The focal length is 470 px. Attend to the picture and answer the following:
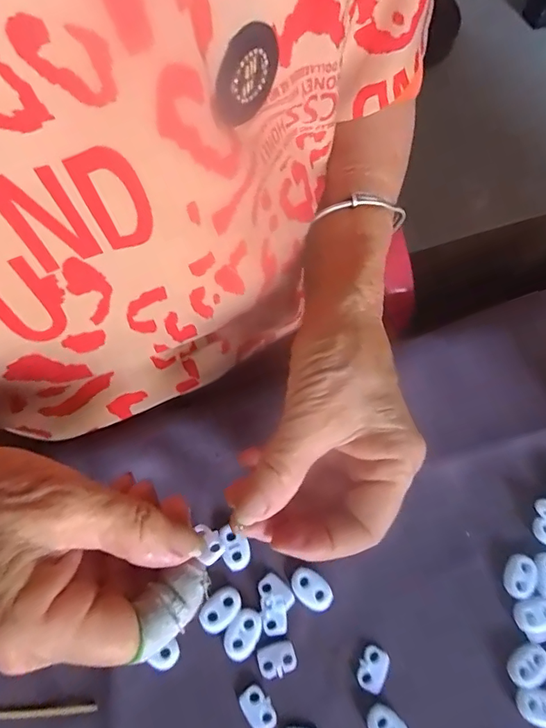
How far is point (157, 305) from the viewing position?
22.1 cm

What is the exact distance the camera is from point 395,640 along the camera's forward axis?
244 mm

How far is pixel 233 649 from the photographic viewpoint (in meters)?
0.234

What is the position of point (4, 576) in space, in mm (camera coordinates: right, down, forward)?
(-88, 70, 156)

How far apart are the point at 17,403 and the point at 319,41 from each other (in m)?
0.216

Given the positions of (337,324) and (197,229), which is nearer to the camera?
(197,229)

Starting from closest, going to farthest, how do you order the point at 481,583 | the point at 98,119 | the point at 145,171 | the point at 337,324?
the point at 98,119
the point at 145,171
the point at 337,324
the point at 481,583

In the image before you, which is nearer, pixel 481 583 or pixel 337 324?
pixel 337 324

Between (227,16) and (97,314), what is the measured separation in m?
0.125

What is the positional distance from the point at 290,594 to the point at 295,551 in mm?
57

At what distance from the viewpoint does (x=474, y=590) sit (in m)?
0.256

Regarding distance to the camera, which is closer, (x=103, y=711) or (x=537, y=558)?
(x=103, y=711)

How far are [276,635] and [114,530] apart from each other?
0.118m

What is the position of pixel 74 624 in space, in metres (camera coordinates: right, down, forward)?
(-0.066, 0.086, 0.157)

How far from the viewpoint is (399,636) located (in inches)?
9.67

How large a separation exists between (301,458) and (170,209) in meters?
0.116

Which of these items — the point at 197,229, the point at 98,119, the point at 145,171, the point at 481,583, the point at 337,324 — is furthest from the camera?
the point at 481,583

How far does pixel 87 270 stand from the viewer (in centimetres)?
19.2

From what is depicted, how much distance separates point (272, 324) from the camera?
0.296 m

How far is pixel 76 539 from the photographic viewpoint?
171 millimetres

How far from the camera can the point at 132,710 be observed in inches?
8.86

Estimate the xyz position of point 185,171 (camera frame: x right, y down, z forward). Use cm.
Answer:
(-3.3, -7.3, 18.0)

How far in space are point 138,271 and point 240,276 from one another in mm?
48
